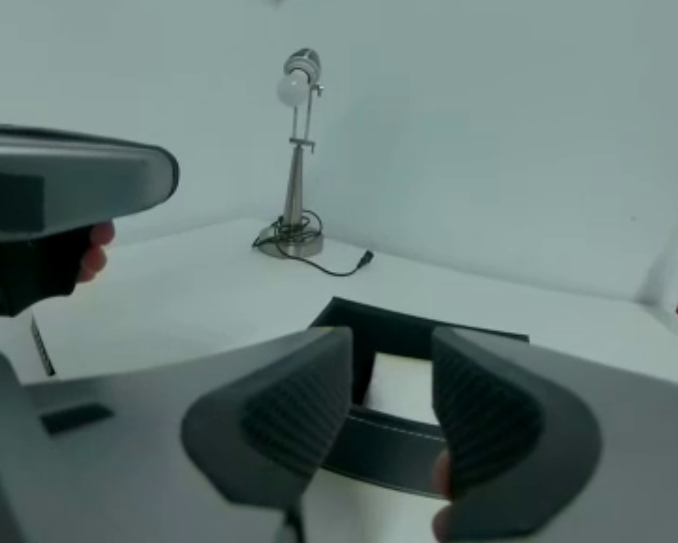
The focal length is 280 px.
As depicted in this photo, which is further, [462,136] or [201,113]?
[201,113]

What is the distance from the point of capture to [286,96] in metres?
0.35

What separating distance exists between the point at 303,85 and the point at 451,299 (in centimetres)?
43.6

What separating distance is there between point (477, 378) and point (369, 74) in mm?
697

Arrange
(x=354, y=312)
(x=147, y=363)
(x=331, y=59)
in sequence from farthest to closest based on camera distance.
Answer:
(x=331, y=59) > (x=147, y=363) > (x=354, y=312)

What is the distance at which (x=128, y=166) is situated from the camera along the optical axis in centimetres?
9.1

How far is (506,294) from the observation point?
0.51 metres

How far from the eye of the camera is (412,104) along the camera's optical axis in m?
0.54

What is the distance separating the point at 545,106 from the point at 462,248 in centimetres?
35.2

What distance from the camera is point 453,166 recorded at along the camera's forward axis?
1.771ft

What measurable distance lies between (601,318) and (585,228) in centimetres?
18.0

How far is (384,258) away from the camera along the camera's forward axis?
64.8 centimetres

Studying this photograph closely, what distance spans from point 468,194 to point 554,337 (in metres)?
0.33

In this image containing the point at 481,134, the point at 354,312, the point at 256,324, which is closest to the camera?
the point at 354,312

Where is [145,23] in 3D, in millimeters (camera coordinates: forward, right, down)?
(427, -471, -508)

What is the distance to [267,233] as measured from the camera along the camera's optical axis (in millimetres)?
667

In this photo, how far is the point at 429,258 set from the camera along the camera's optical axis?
0.64m

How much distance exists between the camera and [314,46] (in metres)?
0.62

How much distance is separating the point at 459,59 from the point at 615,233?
0.50 metres

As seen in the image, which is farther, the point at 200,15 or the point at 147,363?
the point at 200,15

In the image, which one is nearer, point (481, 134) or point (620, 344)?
point (620, 344)

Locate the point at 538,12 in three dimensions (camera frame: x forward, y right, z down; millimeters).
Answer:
(320, 395, -498)

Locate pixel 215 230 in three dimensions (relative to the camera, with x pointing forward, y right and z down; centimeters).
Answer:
(73.5, -32.9, -9.7)
